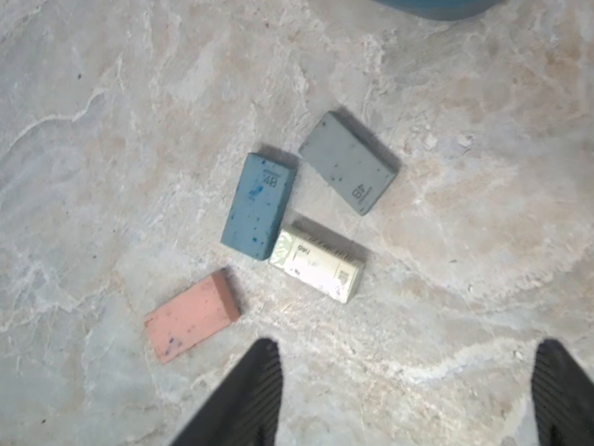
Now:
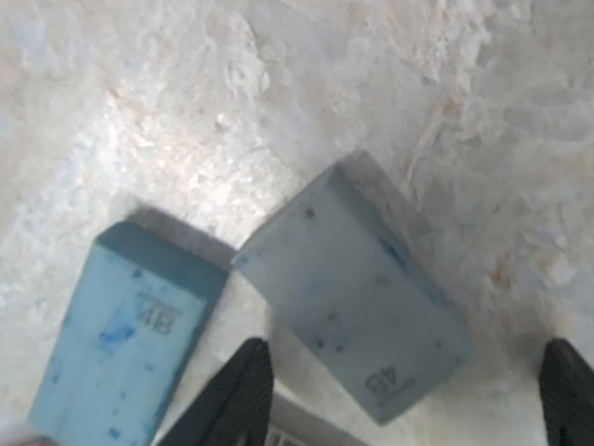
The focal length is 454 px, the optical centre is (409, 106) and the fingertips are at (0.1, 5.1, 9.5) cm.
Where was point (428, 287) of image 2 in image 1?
[373, 150]
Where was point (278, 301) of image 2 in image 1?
[315, 163]
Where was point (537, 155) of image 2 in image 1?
[410, 93]
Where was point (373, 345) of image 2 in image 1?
[353, 175]
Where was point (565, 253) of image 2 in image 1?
[430, 132]
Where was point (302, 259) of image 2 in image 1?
[322, 143]
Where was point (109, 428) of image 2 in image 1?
[252, 237]
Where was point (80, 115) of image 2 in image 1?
[241, 113]
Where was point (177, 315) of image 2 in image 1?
[279, 177]
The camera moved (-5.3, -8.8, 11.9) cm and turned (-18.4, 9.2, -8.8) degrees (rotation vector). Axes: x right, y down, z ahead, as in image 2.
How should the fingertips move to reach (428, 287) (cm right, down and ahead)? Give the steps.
In image 1: (373, 150)
Lens distortion: small
With the camera's turn undone = (373, 150) rotated by (18.4, -9.2, 8.8) degrees = (301, -11)
Shift in y = -11 - 287 = -298 px
Pixels from centre = -11 - 106 = -117 px
Depth = (focal length × move down - pixels from centre × move ahead) / shift = (454 × (-8.8) - (-117) × 11.9) / (-298) = (-3995.2 - (-1392.3)) / (-298) = -2602.9 / (-298) = 8.7 cm
Right of the camera ≈ 0.4 cm
Down from the camera ≈ 3.3 cm
From the fingertips = (right, down, depth) - fingertips = (0.4, 3.3, 8.7) - (0.1, 5.1, 9.5) = (0.3, -1.8, -0.8) cm
Between the fingers? no
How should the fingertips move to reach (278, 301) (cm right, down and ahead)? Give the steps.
In image 1: (315, 163)
Lens distortion: small
With the camera's turn undone = (315, 163) rotated by (18.4, -9.2, 8.8) degrees = (236, -7)
Shift in y = -7 - 301 = -308 px
Pixels from centre = -7 - 106 = -113 px
Depth = (focal length × move down - pixels from centre × move ahead) / shift = (454 × (-8.8) - (-113) × 11.9) / (-308) = (-3995.2 - (-1344.7)) / (-308) = -2650.5 / (-308) = 8.6 cm
Right of the camera ≈ -2.5 cm
Down from the camera ≈ 3.4 cm
From the fingertips = (right, down, depth) - fingertips = (-2.5, 3.4, 8.6) - (0.1, 5.1, 9.5) = (-2.6, -1.7, -0.9) cm
Between the fingers? no
